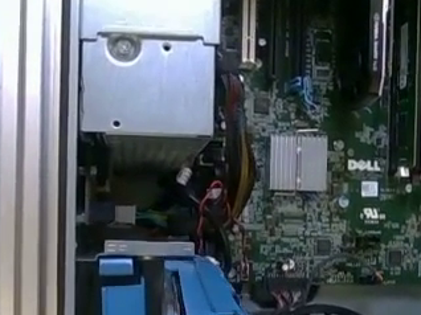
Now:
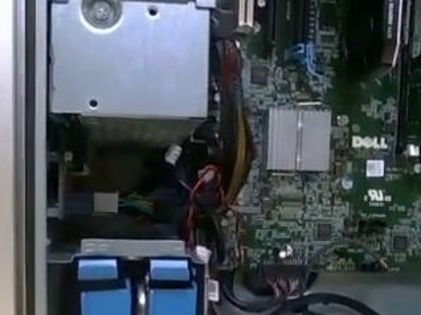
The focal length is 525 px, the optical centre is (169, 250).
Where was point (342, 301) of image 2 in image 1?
[342, 312]
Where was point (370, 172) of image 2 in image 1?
[365, 192]
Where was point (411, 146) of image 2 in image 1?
[401, 168]
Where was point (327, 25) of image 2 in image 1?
[322, 61]
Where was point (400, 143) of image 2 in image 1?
[392, 166]
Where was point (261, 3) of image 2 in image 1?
[262, 42]
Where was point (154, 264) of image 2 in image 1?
[167, 263]
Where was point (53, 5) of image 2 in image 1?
[84, 43]
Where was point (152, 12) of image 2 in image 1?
[166, 48]
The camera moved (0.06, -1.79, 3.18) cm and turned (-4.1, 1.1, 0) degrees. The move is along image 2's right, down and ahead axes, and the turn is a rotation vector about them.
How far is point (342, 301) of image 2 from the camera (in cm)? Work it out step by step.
In image 1: (342, 312)
Lens distortion: small
Without the rotation = (342, 312) rotated by (4.1, -1.1, 0) degrees = (330, 274)
Parallax in y = 274 − 301 = -27 px
Pixels from centre = 274 − 250 = 24 px
Depth = (focal length × move down − pixels from centre × move ahead) ÷ parallax = (525 × (-1.79) − 24 × 3.18) ÷ (-27) = (-939.75 − 76.32) ÷ (-27) = -1016.07 ÷ (-27) = 37.6 cm
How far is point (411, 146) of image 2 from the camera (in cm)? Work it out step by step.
In image 1: (401, 168)
Lens distortion: small
Without the rotation = (401, 168) rotated by (4.1, -1.1, 0) degrees = (392, 130)
Parallax in x = 392 − 411 = -19 px
Pixels from centre = 392 − 169 = 223 px
Depth = (focal length × move right − pixels from centre × move ahead) ÷ parallax = (525 × 0.06 − 223 × 3.18) ÷ (-19) = (31.5 − 709.14) ÷ (-19) = -677.64 ÷ (-19) = 35.7 cm
